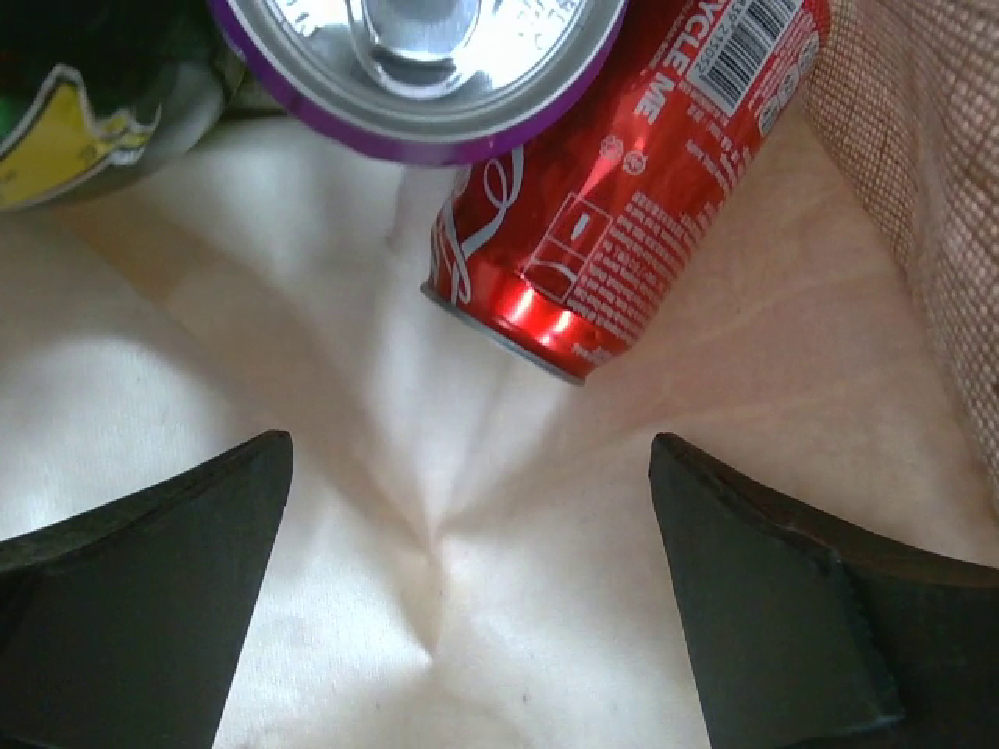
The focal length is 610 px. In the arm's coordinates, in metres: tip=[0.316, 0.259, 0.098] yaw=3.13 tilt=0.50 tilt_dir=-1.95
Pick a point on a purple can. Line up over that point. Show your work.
Purple can: at (414, 63)
Spot straight below the gripper: (456, 410)
Error right in the image ~ -0.012 m
Error up in the image ~ 0.083 m
Image right, in the arm's axes = (cos(yaw), sin(yaw)) = (cos(3.13), sin(3.13)) = (-1.000, 0.012)
Image up, in the arm's axes = (-sin(yaw), cos(yaw)) = (-0.012, -1.000)
Move = error right * image right + error up * image up = -0.012 * (-1.000, 0.012) + 0.083 * (-0.012, -1.000) = (0.011, -0.083) m
Target = tip + move = (0.316, 0.259) + (0.011, -0.083) = (0.327, 0.176) m
Length of the move = sqrt(0.011**2 + (-0.083)**2) = 0.084 m
Lined up before the move (within 0.02 m)? 0.084 >= 0.02, so no
